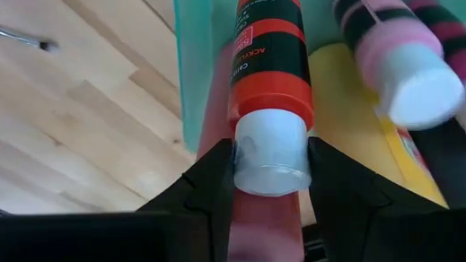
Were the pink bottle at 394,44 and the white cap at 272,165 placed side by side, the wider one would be the pink bottle.
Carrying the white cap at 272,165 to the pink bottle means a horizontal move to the right in the frame.
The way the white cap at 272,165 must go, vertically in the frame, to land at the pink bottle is up.
